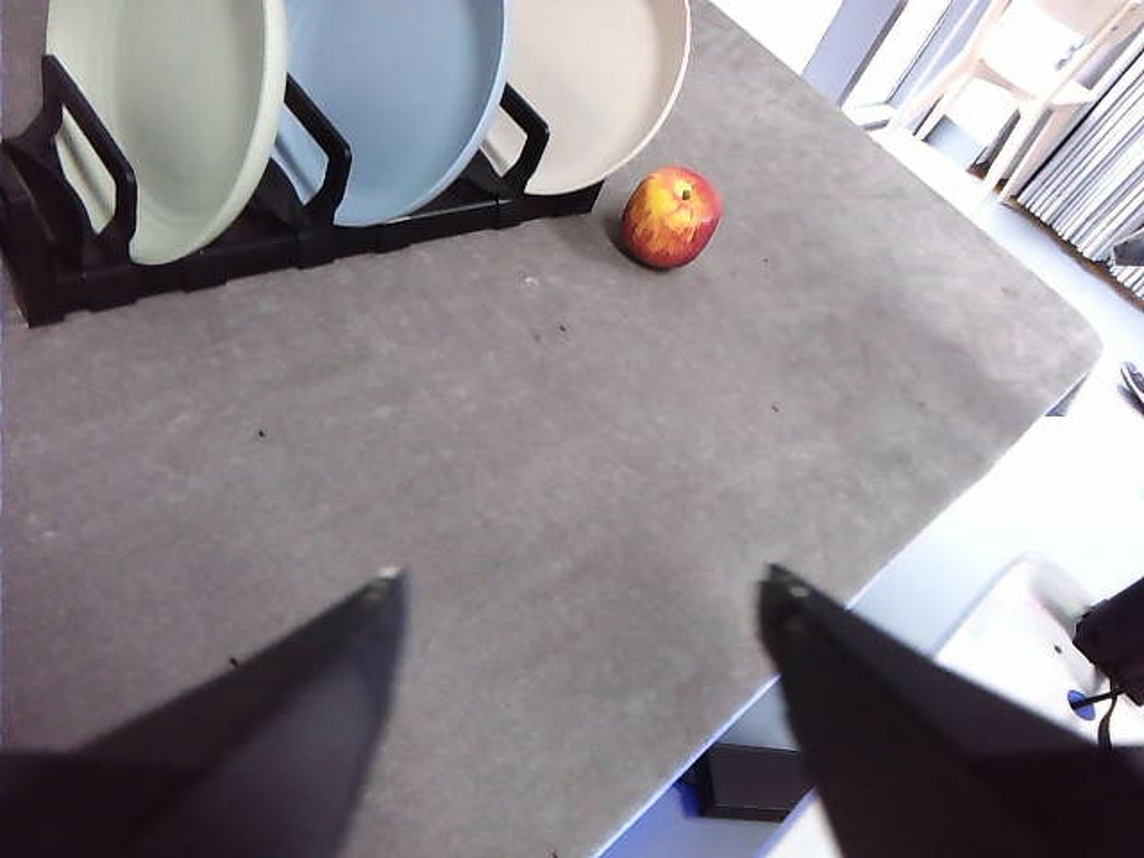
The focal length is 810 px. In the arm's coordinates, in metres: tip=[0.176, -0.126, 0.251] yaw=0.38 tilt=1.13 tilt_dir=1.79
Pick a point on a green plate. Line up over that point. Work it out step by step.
Green plate: pixel (161, 117)
Going straight down, the gripper lands: below the picture
Error right in the picture ≈ -0.185 m
Error up in the picture ≈ 0.360 m
Picture right, in the arm's axes = (cos(yaw), sin(yaw)) = (cos(0.38), sin(0.38)) = (0.929, 0.371)
Picture up, in the arm's axes = (-sin(yaw), cos(yaw)) = (-0.371, 0.929)
Move = error right * picture right + error up * picture up = -0.185 * (0.929, 0.371) + 0.360 * (-0.371, 0.929) = (-0.305, 0.266) m
New position = tip + move = (0.176, -0.126) + (-0.305, 0.266) = (-0.129, 0.140) m
Length of the move = sqrt((-0.305)^2 + 0.266^2) = 0.405 m
Lined up before the move (within 0.02 m)? 0.405 >= 0.02, so no
